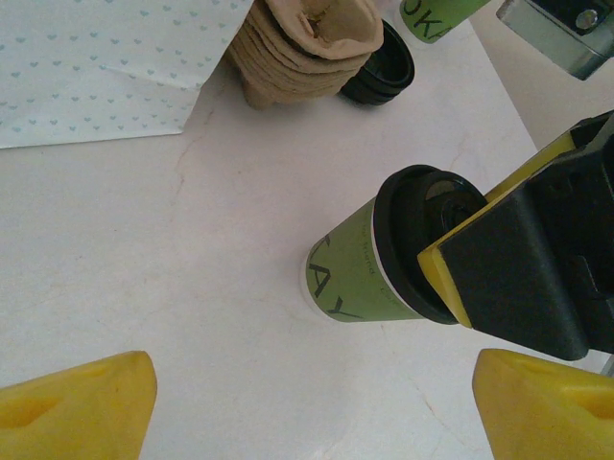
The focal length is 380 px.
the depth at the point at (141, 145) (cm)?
24.7cm
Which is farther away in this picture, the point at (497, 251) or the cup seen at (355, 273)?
the cup seen at (355, 273)
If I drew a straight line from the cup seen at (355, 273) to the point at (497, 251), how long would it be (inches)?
3.8in
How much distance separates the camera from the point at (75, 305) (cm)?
19.9cm
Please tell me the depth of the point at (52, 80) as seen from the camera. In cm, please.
17.6cm
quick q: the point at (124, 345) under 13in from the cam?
yes
